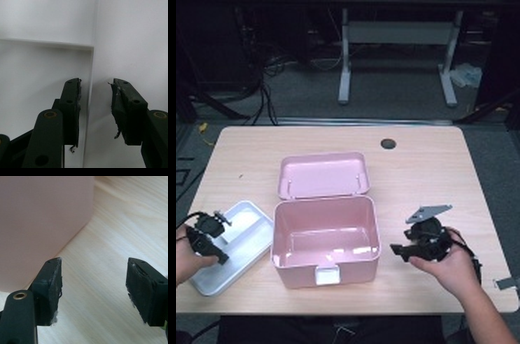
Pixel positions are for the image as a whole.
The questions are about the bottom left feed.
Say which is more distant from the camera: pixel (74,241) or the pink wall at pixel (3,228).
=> pixel (74,241)
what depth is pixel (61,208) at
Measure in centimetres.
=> 13.6 centimetres
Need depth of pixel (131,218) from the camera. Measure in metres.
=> 0.201 metres
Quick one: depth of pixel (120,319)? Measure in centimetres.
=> 15.5 centimetres
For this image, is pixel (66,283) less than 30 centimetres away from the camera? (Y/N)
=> Y
